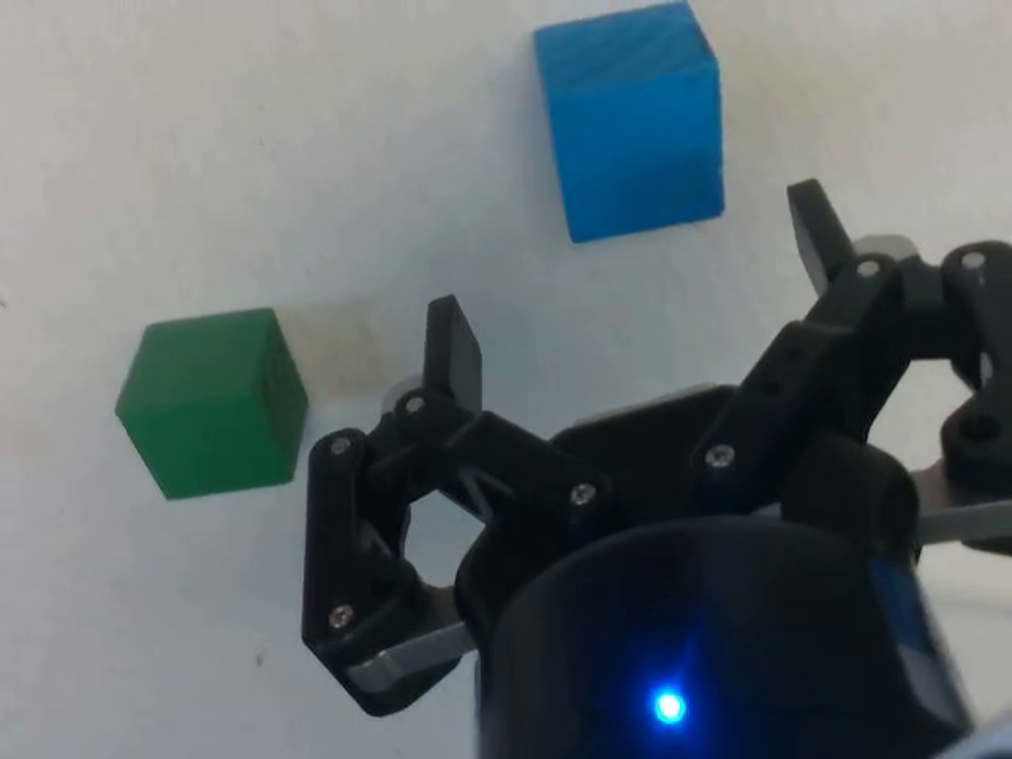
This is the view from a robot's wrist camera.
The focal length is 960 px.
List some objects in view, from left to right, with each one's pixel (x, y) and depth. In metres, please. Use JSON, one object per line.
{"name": "green cube", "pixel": [214, 404], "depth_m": 0.340}
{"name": "blue cube", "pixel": [633, 98], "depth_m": 0.272}

